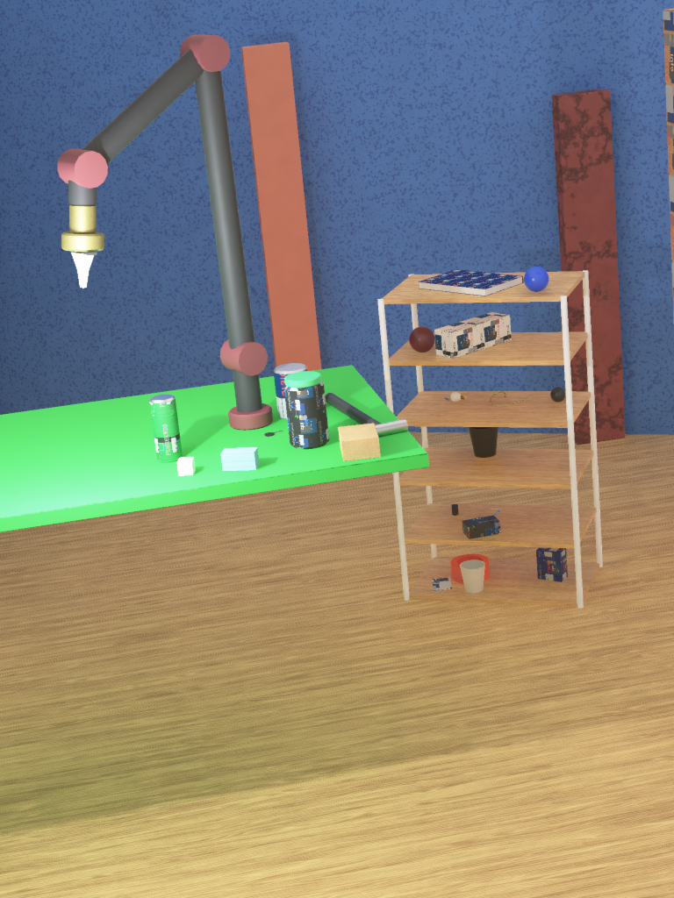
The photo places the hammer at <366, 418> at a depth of 361 cm.
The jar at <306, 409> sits 350 cm from the camera.
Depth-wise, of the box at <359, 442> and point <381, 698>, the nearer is the box at <359, 442>.
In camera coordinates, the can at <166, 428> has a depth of 350 cm.
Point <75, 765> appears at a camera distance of 415 cm.
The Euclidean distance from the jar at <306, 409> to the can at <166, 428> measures 29 cm.
